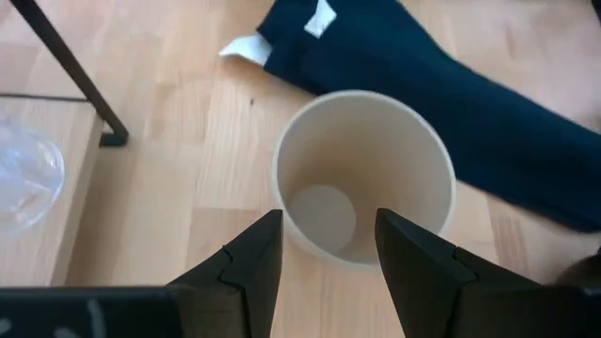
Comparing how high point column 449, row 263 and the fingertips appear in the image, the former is lower.
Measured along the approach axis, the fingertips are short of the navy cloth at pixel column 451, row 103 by 0.15 m.
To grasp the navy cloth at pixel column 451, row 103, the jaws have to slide right.
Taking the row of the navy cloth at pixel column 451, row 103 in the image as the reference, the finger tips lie below it.
